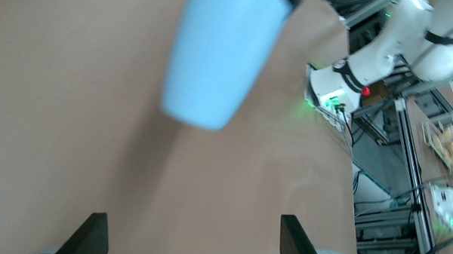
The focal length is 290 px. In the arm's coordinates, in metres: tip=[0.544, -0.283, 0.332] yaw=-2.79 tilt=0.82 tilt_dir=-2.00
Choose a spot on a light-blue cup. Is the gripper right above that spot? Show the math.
Light-blue cup: at (234, 16)
Where the gripper would land: (65, 241)
Error right in the image: about 0.047 m
Error up in the image: about 0.183 m
Image right, in the arm's axes = (cos(yaw), sin(yaw)) = (cos(-2.79), sin(-2.79)) = (-0.939, -0.344)
Image up, in the arm's axes = (-sin(yaw), cos(yaw)) = (0.344, -0.939)
Move = error right * image right + error up * image up = 0.047 * (-0.939, -0.344) + 0.183 * (0.344, -0.939) = (0.019, -0.188) m
Goal = tip + move = (0.544, -0.283) + (0.019, -0.188) = (0.563, -0.471) m
Distance to move = sqrt(0.019^2 + (-0.188)^2) = 0.189 m
Lined up (within 0.02 m)? 0.189 >= 0.02, so no
